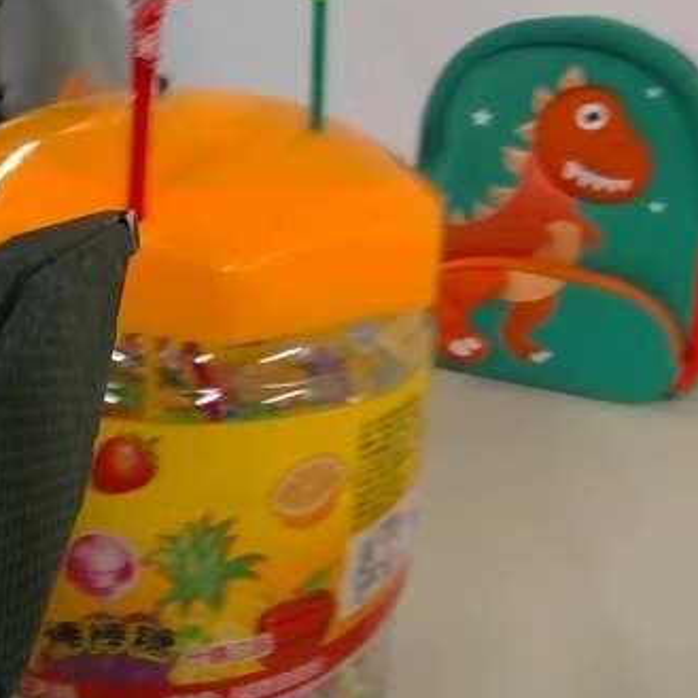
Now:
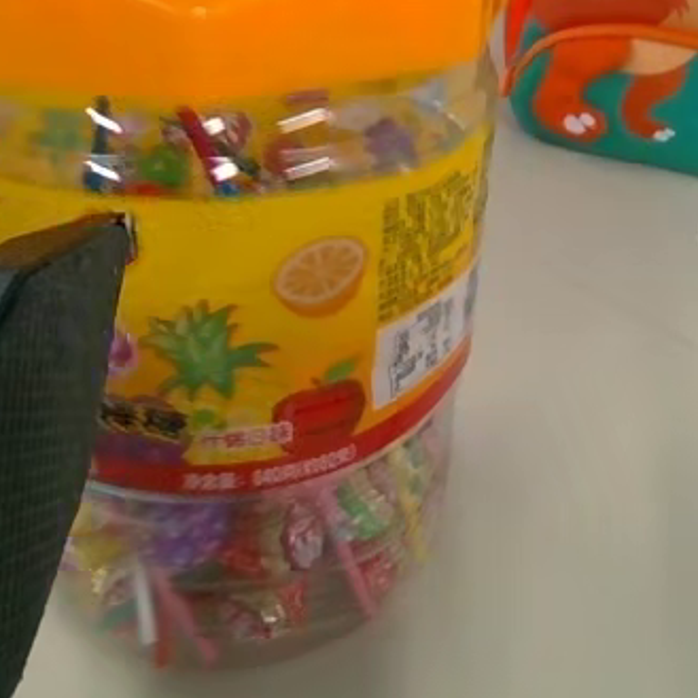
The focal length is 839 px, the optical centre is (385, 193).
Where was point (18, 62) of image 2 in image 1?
hidden
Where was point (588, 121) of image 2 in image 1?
[473, 345]
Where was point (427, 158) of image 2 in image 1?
[394, 385]
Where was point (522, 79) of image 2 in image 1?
hidden
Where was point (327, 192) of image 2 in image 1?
[320, 415]
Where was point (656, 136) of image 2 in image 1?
[534, 358]
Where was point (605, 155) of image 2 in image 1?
[490, 376]
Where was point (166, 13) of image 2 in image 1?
[206, 269]
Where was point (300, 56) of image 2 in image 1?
[304, 302]
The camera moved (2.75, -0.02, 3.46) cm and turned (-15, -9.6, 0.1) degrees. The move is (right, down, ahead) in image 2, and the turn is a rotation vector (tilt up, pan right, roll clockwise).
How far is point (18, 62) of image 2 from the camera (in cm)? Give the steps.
In image 1: hidden, so can't triangulate
Estimated depth ≈ 14.3 cm
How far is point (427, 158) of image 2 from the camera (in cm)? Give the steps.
In image 1: (394, 385)
Lens distortion: small
With the camera's turn undone = (394, 385) rotated by (15, 9.6, -0.1) degrees = (535, 163)
Disparity in x = 535 - 427 = 108 px
Pixels from centre = 535 - 385 = 150 px
Depth = (focal length · move right - pixels from centre · move ahead) / disparity = (839 · 2.75 - 150 · 3.46) / 108 = (2307.25 - 519) / 108 = 1788.25 / 108 = 16.6 cm
